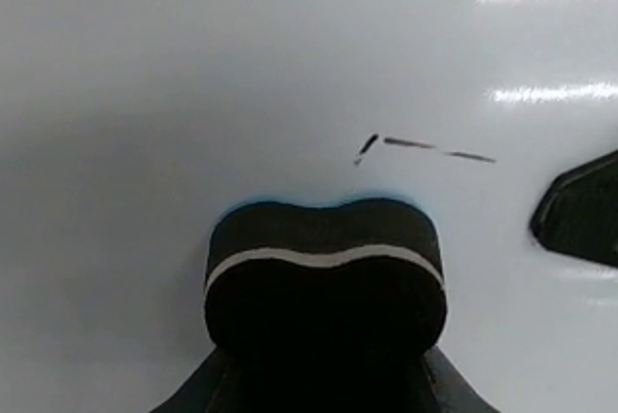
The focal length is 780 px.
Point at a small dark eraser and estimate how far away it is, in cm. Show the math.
Position in the image: (324, 295)
Endpoints: (203, 281), (442, 275)
Size in pixels = sqrt((442 - 203)^2 + (281 - 275)^2) = 239 px
Actual size: about 3.9 cm
Distance from the camera = focal length * actual size / size in pixels = 780 * 3.9 / 239 = 12.7 cm
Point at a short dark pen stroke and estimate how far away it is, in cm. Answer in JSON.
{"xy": [427, 147], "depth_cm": 12.4}
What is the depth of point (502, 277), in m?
0.139
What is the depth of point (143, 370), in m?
0.155
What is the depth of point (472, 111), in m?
0.119
